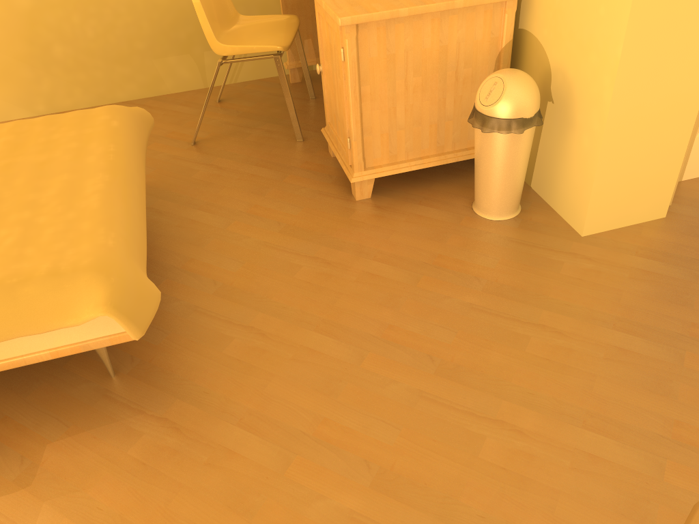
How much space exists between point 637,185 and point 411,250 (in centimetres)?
80

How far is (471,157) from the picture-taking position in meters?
2.43

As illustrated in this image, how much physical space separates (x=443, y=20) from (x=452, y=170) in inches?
25.8

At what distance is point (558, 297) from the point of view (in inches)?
75.1

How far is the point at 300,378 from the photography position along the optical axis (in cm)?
171

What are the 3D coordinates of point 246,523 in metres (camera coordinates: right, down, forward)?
(-0.24, 0.60, 1.38)

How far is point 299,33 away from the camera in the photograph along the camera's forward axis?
3.05 metres

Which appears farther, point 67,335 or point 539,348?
point 539,348

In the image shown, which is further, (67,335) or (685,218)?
(685,218)

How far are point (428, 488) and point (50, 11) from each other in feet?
9.68

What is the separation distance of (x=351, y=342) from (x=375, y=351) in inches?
3.2

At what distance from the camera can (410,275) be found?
2.04 meters

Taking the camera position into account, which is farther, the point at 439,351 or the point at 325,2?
the point at 325,2

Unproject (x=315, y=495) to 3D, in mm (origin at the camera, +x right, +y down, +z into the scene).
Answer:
(-81, 550, 1425)

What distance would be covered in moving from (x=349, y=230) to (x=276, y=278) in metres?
0.36

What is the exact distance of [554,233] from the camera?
7.12ft

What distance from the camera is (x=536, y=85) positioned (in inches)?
78.8

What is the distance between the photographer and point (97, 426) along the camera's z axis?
1.62 metres

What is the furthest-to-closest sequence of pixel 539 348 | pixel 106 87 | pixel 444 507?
1. pixel 106 87
2. pixel 539 348
3. pixel 444 507

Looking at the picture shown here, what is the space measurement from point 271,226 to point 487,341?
38.0 inches

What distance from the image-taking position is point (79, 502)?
145 cm

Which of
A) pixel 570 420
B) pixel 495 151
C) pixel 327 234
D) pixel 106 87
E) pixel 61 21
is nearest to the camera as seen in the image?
pixel 570 420

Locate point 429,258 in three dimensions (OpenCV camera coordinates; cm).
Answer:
(28, -1, 210)
